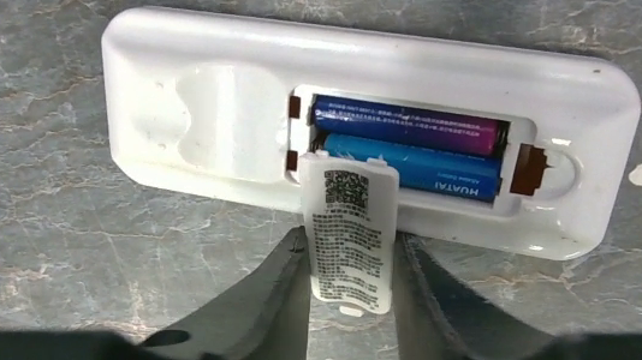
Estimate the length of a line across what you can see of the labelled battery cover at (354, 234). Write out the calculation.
Physical span ≈ 2.2 cm
Opposite edges: (307, 234), (394, 234)
Span in the image = 394 - 307 = 87 px
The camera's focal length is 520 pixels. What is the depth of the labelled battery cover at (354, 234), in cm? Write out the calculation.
Distance = focal length · physical span / span in the image = 520 · 2.2 / 87 = 13.1 cm
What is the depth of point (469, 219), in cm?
12.5
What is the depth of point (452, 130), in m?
0.118
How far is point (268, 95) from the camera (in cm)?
12.2
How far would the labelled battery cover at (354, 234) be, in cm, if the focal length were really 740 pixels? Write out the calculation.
Distance = focal length · physical span / span in the image = 740 · 2.2 / 87 = 18.7 cm
